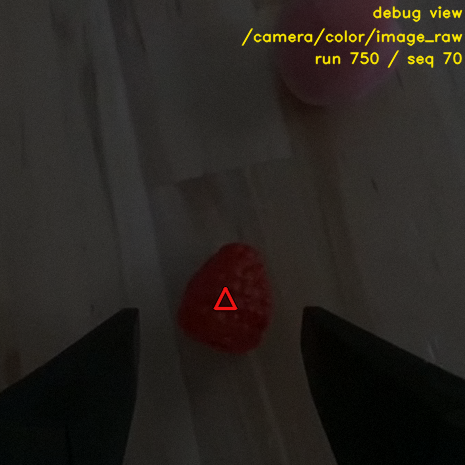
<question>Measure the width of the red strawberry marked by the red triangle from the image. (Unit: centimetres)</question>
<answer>2.2 cm</answer>
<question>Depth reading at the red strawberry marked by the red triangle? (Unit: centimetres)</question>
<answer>10.8 cm</answer>
